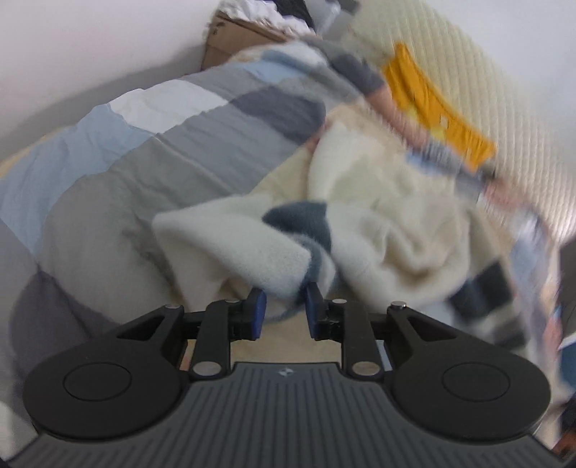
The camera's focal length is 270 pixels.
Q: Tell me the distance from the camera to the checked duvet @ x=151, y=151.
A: Approximately 34.6cm.
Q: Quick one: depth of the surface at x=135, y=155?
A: Around 33.0cm.
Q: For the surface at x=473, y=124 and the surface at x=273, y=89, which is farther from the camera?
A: The surface at x=473, y=124 is more distant.
